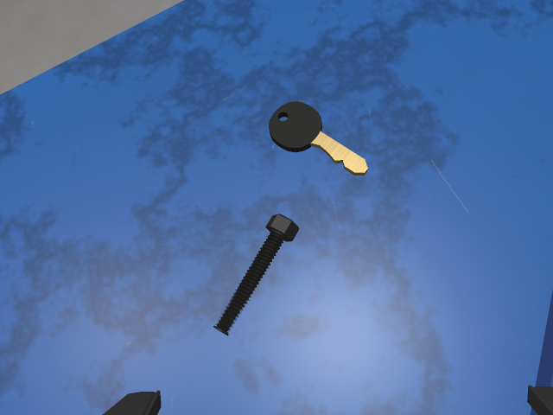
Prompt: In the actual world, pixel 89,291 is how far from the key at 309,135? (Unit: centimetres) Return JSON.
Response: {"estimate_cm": 10}

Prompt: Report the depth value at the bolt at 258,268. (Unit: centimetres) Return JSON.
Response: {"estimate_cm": 17}

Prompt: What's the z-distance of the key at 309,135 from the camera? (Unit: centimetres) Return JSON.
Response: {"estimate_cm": 19}

